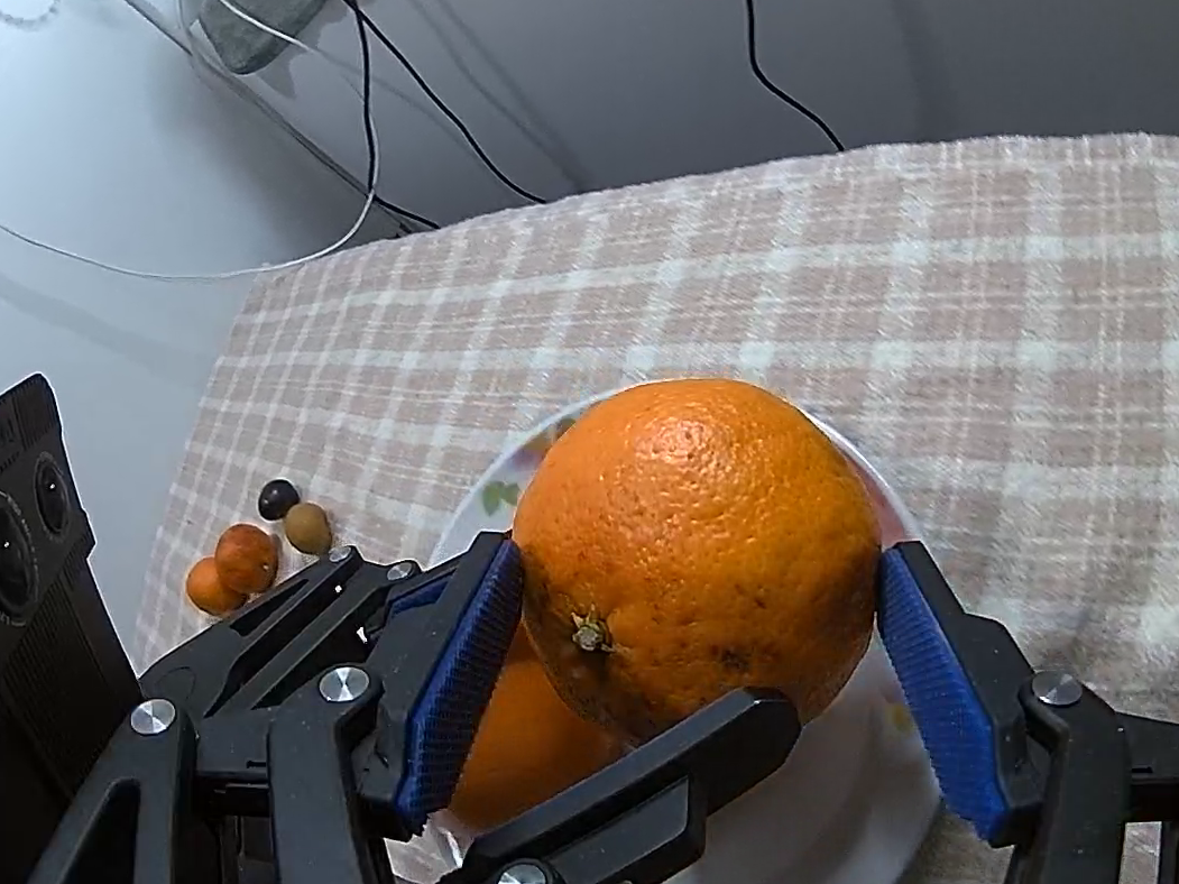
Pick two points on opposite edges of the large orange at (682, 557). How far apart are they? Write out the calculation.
Real size ≈ 6.2 cm
Endpoints: (525, 577), (878, 533)
Size in pixels = √((878 − 525)² + (577 − 533)²) = 356 px
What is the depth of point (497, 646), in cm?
10.1
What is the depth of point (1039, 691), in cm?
7.1
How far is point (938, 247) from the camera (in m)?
0.219
